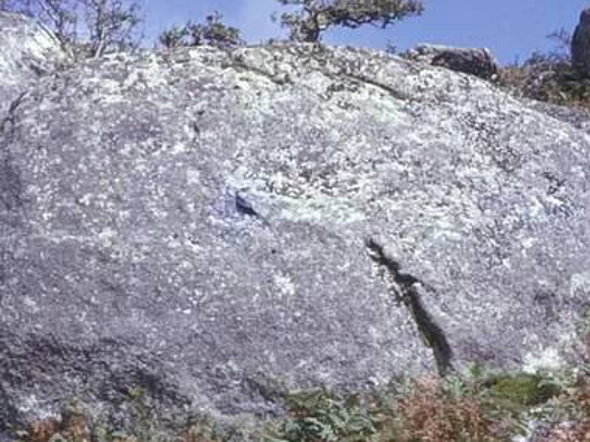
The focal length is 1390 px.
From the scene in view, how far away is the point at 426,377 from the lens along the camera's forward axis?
43.3 ft

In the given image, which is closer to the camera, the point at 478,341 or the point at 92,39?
the point at 478,341

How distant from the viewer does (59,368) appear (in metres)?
15.4

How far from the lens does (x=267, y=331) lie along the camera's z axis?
50.5ft

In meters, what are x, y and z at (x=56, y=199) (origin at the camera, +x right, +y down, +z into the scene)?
(-2.76, -0.25, 16.25)

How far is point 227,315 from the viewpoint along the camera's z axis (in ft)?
50.8

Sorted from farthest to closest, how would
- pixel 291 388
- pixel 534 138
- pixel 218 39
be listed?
pixel 218 39 > pixel 534 138 > pixel 291 388

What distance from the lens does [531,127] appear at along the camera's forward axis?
18.1 metres

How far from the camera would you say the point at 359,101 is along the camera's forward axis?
58.3ft

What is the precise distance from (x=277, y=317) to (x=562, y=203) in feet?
13.7

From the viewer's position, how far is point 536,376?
15.4 metres

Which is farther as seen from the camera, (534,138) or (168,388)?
(534,138)

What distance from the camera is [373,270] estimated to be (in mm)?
15863

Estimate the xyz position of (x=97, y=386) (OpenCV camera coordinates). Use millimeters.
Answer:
(-2188, 1837, 15322)

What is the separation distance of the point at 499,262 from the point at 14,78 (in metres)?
7.72

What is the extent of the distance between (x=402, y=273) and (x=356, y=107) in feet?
8.98

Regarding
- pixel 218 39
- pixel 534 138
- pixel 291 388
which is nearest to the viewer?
pixel 291 388

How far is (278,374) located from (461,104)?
4.94 m

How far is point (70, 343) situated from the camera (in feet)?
50.6

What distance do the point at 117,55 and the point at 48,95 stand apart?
1141mm

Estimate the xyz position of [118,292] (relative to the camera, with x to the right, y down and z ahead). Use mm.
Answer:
(-1976, 804, 15613)

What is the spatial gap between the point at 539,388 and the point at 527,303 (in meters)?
1.74
